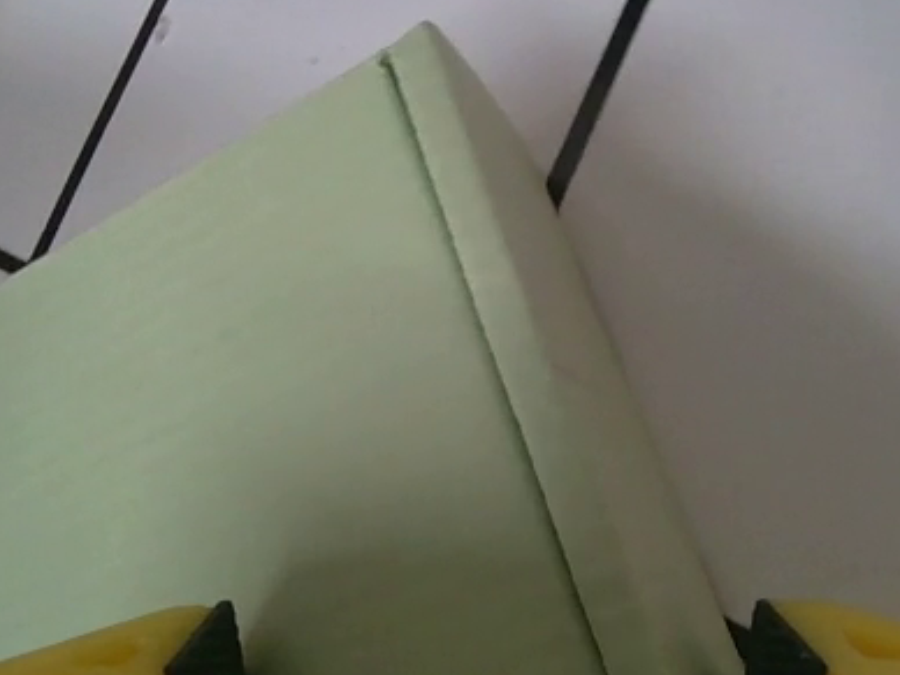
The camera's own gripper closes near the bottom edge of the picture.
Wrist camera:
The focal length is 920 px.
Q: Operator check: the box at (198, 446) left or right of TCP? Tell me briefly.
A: My answer: left.
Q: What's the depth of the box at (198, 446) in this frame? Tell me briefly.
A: Approximately 4.2 inches.
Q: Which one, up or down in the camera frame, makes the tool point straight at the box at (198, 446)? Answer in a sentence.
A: Go up.
